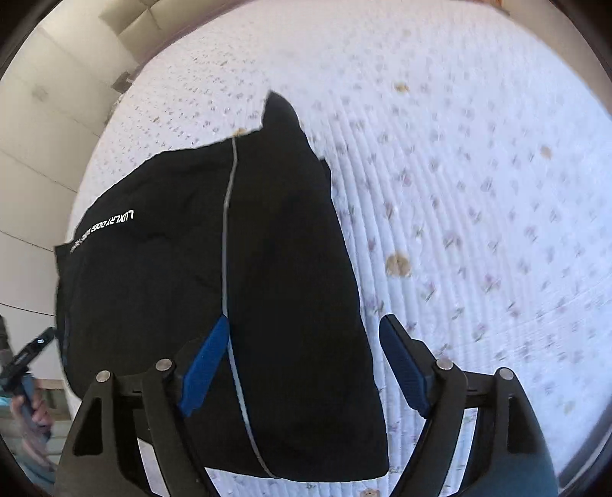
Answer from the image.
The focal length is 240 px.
What depth would a depth sensor at the camera report for the point at column 318, row 255 (centimeters)? No need to be exact. 16
The point at column 391, row 167 — depth (centimeters)? No need to be exact. 22
Please report the distance between the lens and the point at column 256, row 337. [centimeters] No need to be exact. 14
What distance separates the point at column 327, row 415 from the camera (centimeters)? No need to be exact. 12
How far into the scene is the point at column 287, row 450, counting from the camera (centimeters)? No need to be exact. 11
dist the point at column 256, row 337 to the point at column 318, row 255 (centimeters)? No need to be exact. 7
